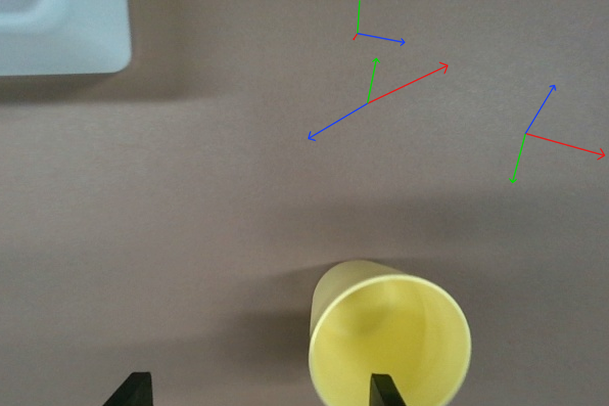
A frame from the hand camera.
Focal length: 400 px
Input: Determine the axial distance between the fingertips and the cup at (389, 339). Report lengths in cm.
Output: 8.7 centimetres.
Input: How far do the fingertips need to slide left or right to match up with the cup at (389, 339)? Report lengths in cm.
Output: 7.6 centimetres right.
